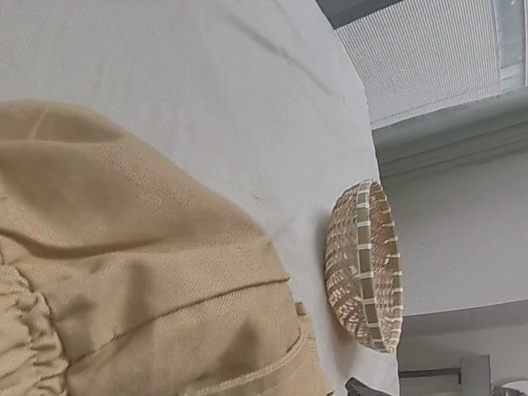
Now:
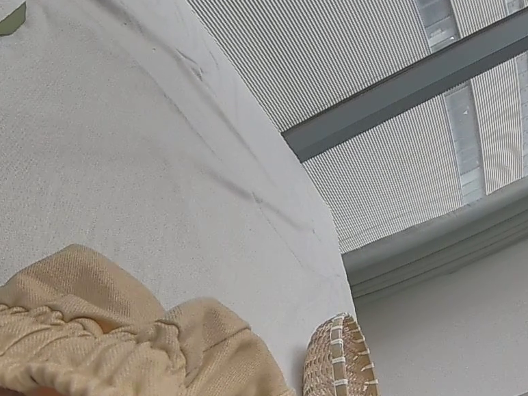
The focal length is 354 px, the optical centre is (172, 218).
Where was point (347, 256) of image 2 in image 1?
[376, 132]
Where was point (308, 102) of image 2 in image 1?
out of view
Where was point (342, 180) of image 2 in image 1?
[374, 51]
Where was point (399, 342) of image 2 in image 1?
[420, 226]
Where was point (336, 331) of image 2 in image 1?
[363, 195]
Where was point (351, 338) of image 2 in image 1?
[376, 208]
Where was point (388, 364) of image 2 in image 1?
[408, 245]
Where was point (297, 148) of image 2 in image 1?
[328, 12]
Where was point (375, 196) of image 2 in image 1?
[410, 72]
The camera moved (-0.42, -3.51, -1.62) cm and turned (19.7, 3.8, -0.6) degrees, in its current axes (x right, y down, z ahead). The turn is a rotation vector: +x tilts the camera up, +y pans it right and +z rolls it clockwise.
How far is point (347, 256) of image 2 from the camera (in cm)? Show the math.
In image 1: (376, 132)
Lens distortion: too large to triangulate
Depth by eye: about 168.2 cm
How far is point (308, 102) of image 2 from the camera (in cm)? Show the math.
In image 1: out of view, so can't triangulate
Depth by eye: about 131.5 cm
